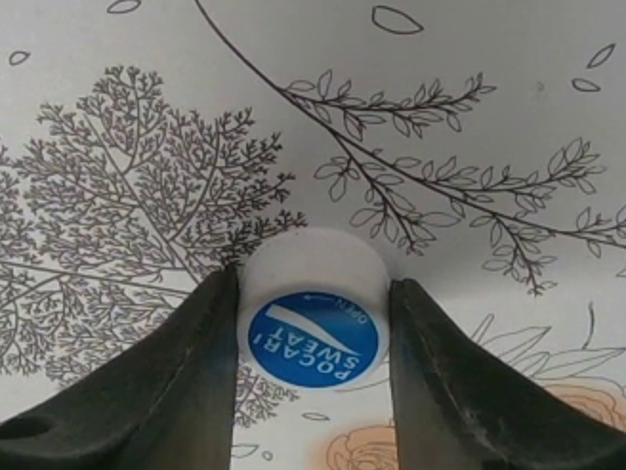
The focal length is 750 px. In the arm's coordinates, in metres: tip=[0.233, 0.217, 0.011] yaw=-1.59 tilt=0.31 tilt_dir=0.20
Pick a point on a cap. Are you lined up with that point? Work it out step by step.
Cap: pixel (310, 331)
Going straight down, the gripper lands at: (315, 290)
Gap right in the image ≈ 0.000 m
Gap up in the image ≈ -0.001 m
Image right, in the arm's axes = (cos(yaw), sin(yaw)) = (cos(-1.59), sin(-1.59)) = (-0.019, -1.000)
Image up, in the arm's axes = (-sin(yaw), cos(yaw)) = (1.000, -0.019)
Move = gap right × image right + gap up × image up = 0.000 × (-0.019, -1.000) + (-0.001) × (1.000, -0.019) = (-0.001, 0.000) m
New position = tip + move = (0.233, 0.217) + (-0.001, 0.000) = (0.232, 0.217) m
Length of the move = √((-0.001)² + 0.000²) = 0.001 m
Lined up (within 0.02 m)? 0.001 < 0.02, so yes
